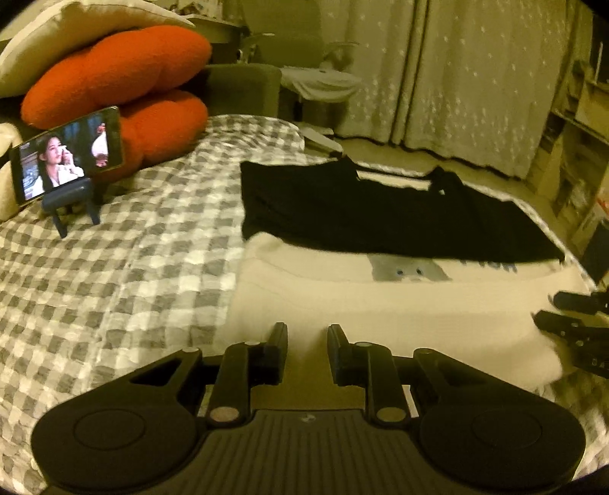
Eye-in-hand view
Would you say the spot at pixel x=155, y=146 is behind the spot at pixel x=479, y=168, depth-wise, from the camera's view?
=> no
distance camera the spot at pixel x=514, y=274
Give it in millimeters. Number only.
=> 251
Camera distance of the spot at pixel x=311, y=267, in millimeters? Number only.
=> 229
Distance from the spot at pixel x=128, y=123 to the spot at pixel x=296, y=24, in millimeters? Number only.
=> 1483
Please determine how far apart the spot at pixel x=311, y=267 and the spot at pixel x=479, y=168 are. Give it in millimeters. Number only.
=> 2190
